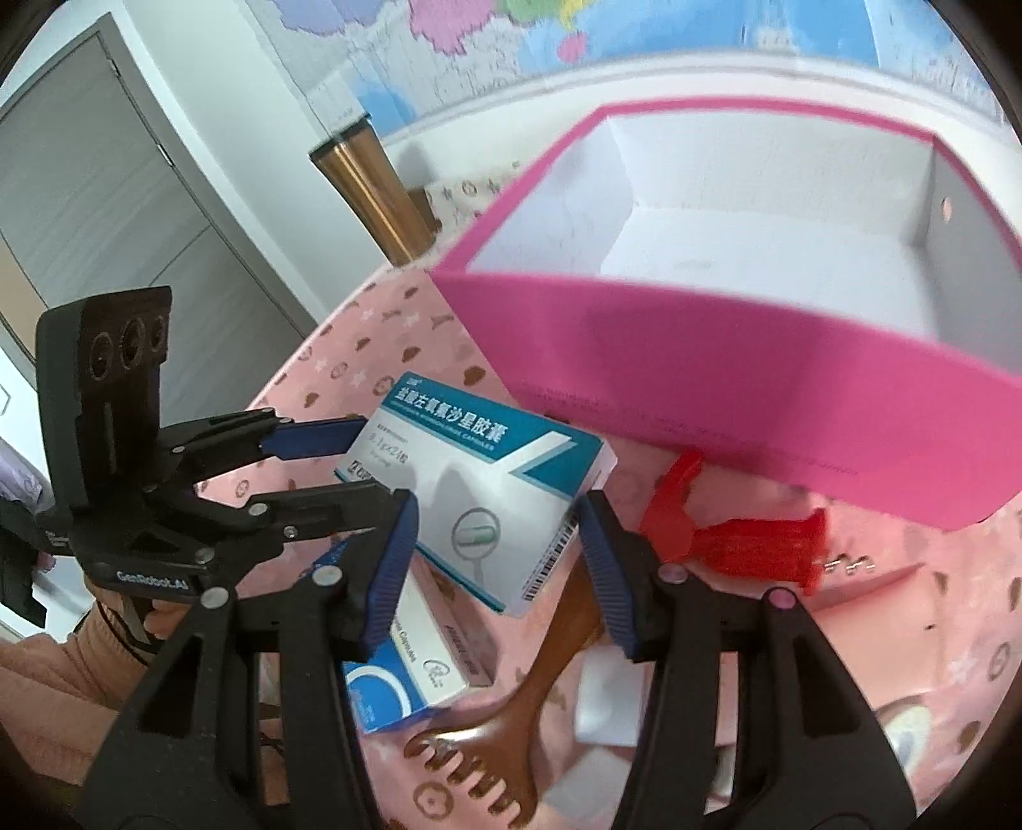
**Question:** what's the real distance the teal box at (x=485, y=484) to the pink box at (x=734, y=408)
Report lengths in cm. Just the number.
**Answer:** 9.5

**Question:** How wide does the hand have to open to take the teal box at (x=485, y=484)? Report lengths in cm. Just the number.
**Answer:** 6.1

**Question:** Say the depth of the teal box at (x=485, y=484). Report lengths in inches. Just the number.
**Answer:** 5.1

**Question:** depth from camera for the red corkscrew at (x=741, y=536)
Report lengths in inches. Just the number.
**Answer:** 4.9

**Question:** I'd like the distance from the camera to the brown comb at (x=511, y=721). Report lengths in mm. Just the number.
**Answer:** 123

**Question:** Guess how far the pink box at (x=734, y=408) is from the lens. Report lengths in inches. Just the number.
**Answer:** 4.9

